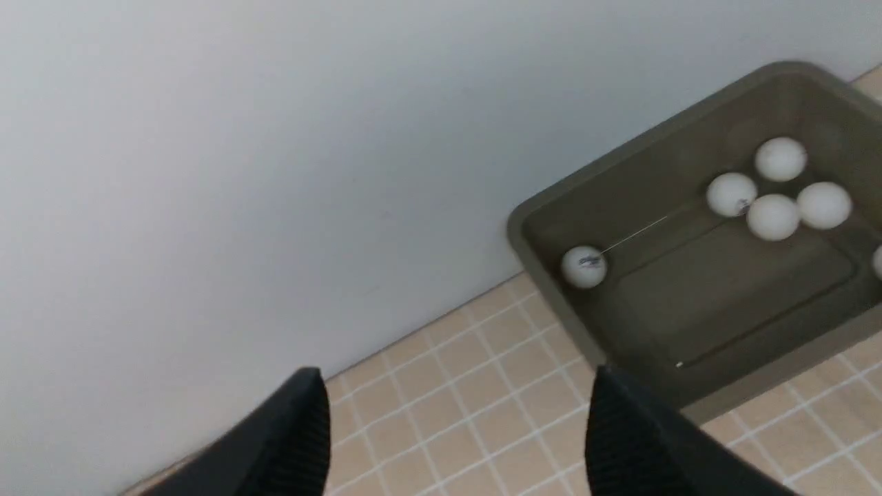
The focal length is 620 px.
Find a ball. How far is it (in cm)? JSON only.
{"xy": [773, 214], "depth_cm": 52.8}
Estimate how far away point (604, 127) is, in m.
0.52
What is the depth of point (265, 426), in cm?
9.1
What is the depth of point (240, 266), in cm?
46.4
